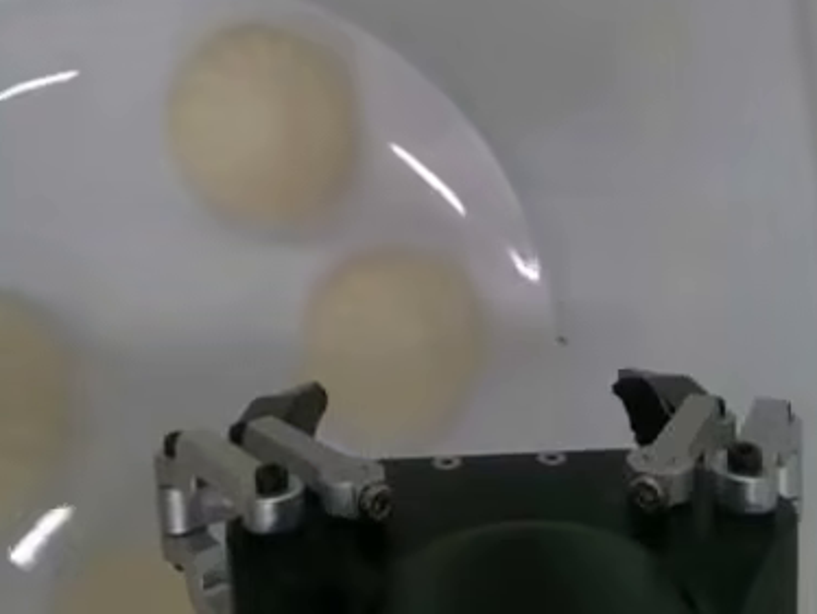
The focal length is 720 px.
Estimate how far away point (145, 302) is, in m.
0.292
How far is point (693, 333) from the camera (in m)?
0.417
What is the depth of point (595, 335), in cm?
38.7
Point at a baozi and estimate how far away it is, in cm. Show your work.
Position in the image: (392, 333)
Edges: (380, 252), (411, 437)
Span in the image = √((411 − 380)² + (437 − 252)²) = 188 px
Real span ≈ 8.5 cm
Distance = focal length × real span / span in the image = 720 × 8.5 / 188 = 32.6 cm
